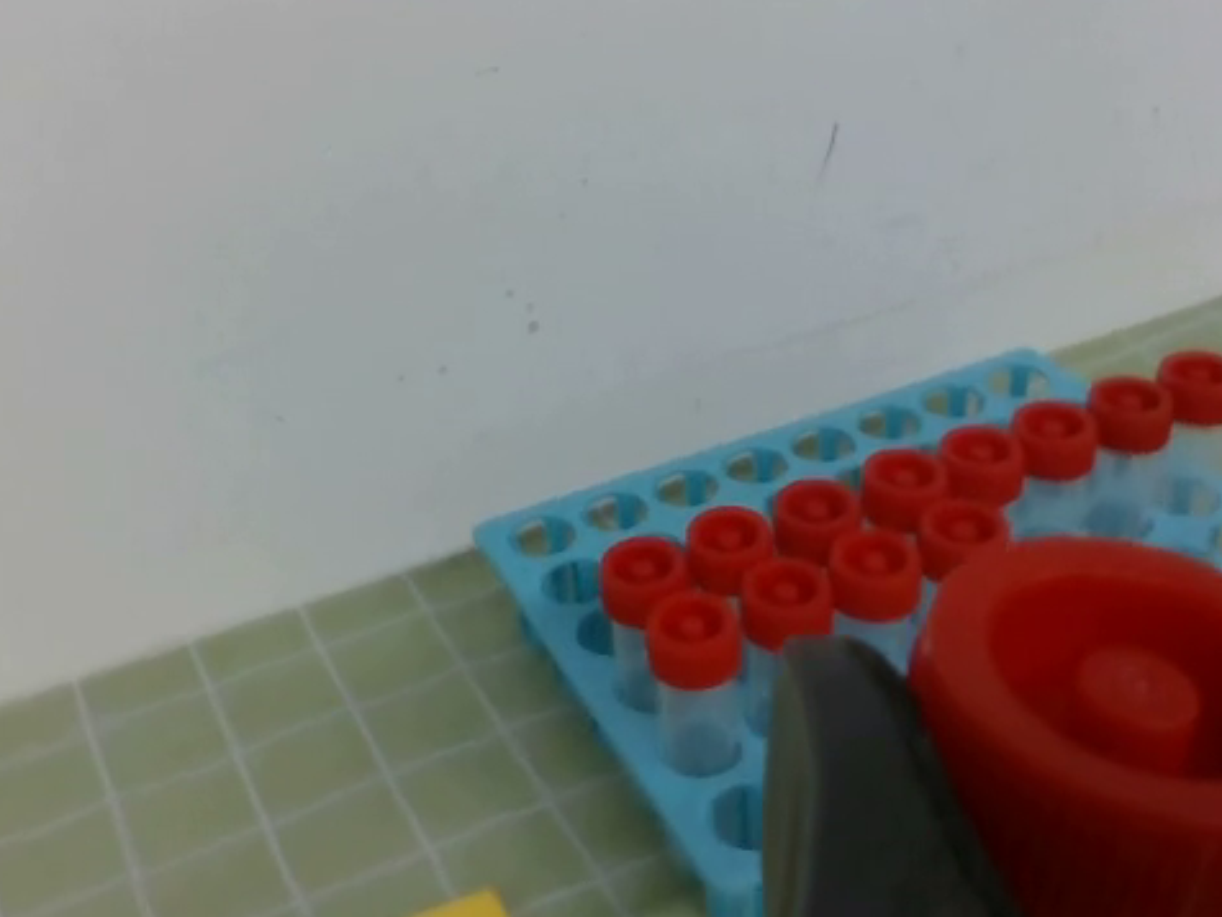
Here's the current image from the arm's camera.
- narrower than 12 millimetres, the red-capped test tube at 694,640? Write 1 for yes and 0 for no.
- 0
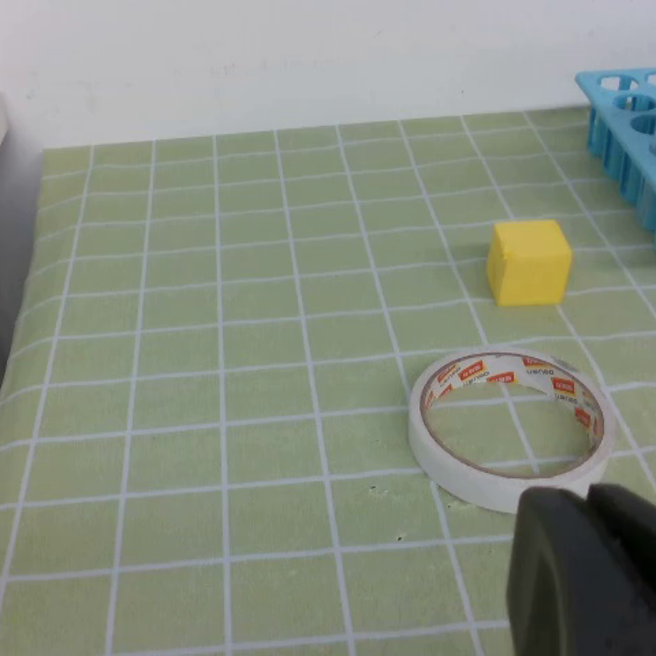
- narrower than 200 millimetres, the tape roll at 496,491? Write 1 for yes and 0 for no.
- 1
